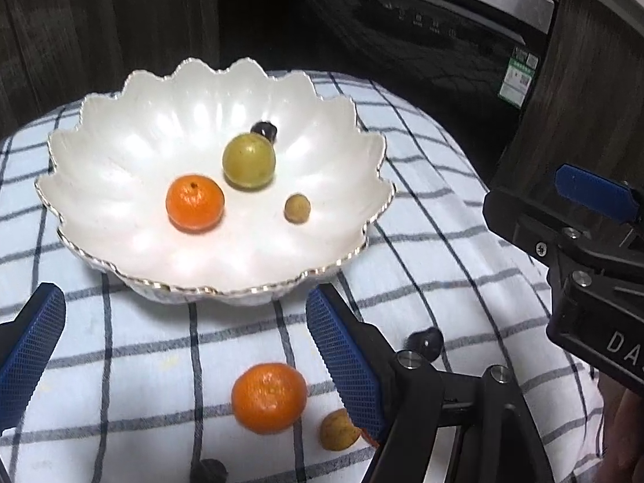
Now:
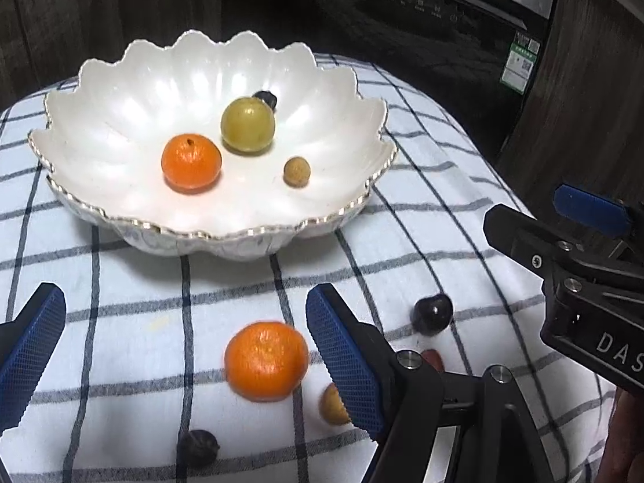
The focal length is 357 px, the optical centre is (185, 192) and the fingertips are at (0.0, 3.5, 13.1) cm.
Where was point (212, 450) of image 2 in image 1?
[221, 476]
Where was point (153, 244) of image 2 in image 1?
[162, 296]
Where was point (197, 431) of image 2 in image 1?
[208, 460]
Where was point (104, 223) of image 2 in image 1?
[114, 275]
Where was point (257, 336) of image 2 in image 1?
[261, 378]
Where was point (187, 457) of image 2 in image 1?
[199, 482]
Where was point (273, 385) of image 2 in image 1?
[275, 420]
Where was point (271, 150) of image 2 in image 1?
[272, 184]
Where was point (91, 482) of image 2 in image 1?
out of view
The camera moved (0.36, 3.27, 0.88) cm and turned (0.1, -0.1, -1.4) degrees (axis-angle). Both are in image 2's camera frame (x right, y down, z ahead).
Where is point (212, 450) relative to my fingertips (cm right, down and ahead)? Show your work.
Same point in image 1: (221, 476)
Lens distortion: too large to triangulate
Depth ≈ 14.3 cm
Right of the camera ≈ 1.4 cm
Down from the camera ≈ 12.8 cm
Offset = (right, down, depth) - fingertips = (1.4, 12.8, 14.3) - (0.0, 3.5, 13.1) = (1.4, 9.3, 1.2) cm
Would the fingertips close on that exact spot? no
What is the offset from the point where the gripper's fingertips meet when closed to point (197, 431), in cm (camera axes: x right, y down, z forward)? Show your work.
Same point in image 1: (208, 460)
Lens distortion: too large to triangulate
Depth ≈ 15.2 cm
Right of the camera ≈ 0.6 cm
Down from the camera ≈ 12.1 cm
Offset = (right, down, depth) - fingertips = (0.6, 12.1, 15.2) - (0.0, 3.5, 13.1) = (0.6, 8.6, 2.1) cm
Would the fingertips close on that exact spot? no
